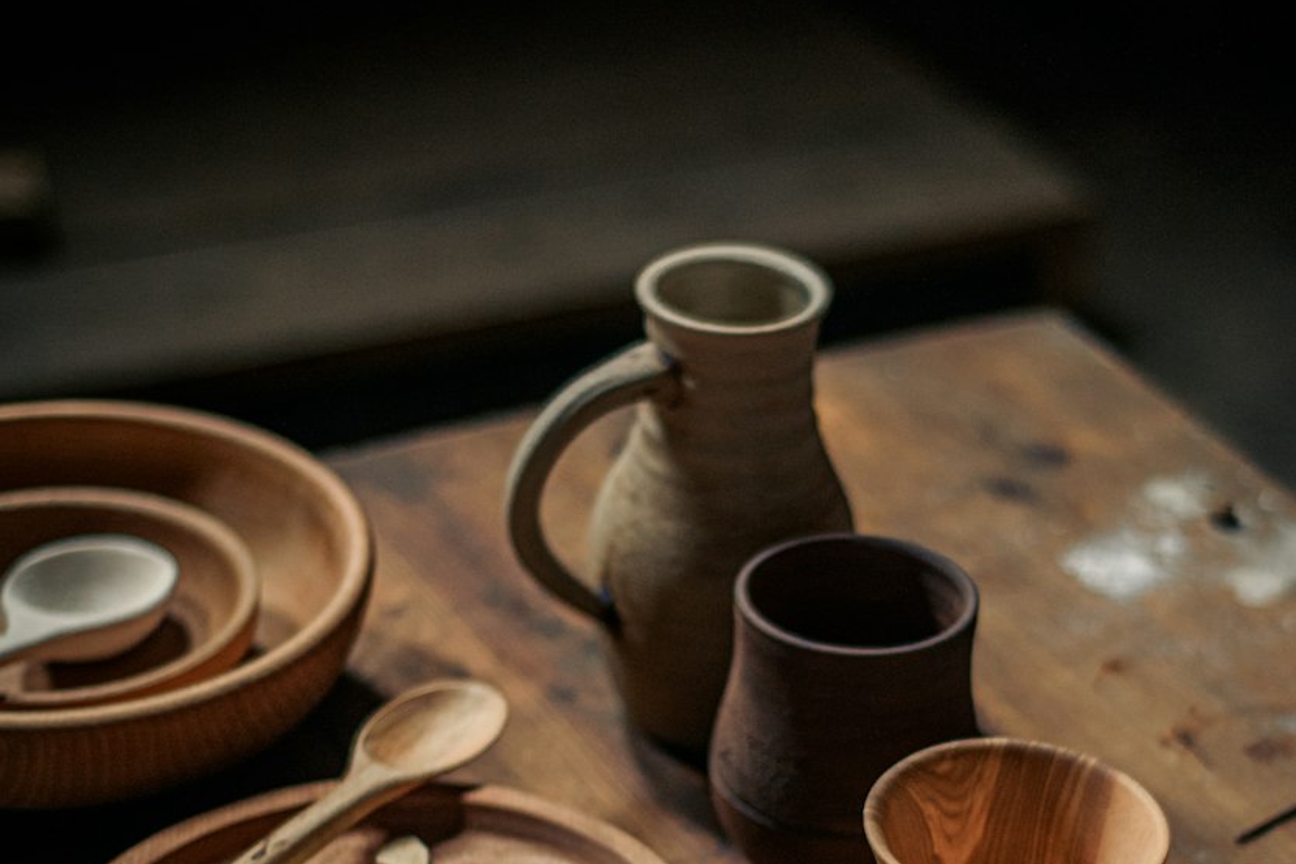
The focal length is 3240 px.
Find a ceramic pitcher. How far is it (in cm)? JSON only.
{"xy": [689, 471], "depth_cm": 124.3}
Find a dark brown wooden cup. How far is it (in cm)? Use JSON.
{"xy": [833, 696], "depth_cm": 115.3}
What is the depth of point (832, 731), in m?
1.16
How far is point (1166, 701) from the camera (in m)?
1.35
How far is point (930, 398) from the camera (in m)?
1.58
